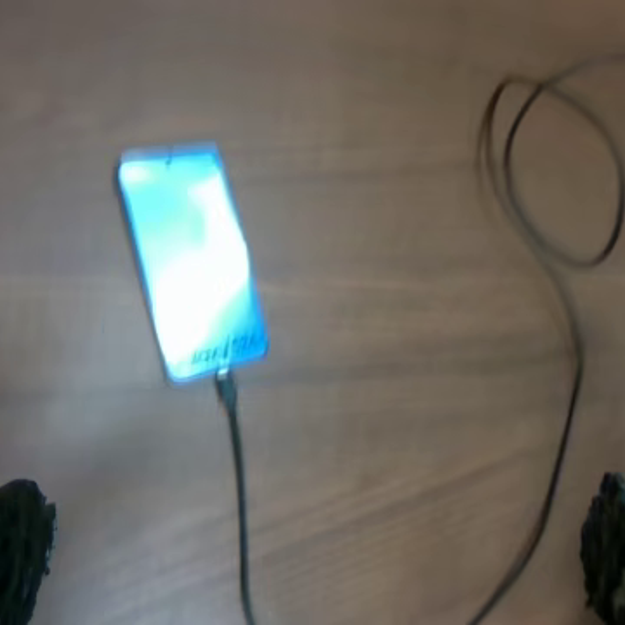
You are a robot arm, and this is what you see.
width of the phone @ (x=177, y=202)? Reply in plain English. Somewhere near 7.7 centimetres.
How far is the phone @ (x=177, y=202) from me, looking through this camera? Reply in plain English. 40.1 centimetres or so.
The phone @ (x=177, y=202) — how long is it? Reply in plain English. About 16.6 centimetres, I think.
